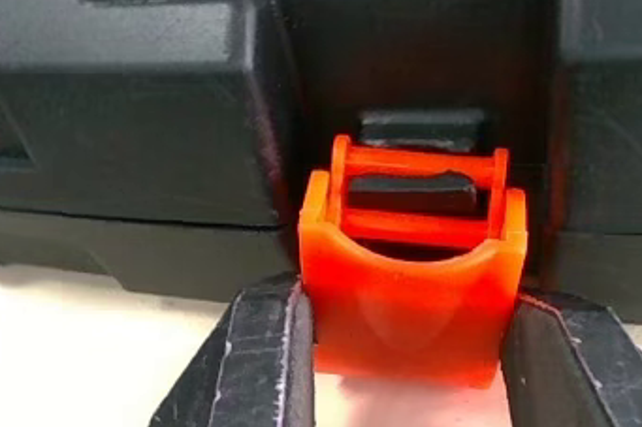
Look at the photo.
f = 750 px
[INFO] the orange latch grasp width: 3 cm.
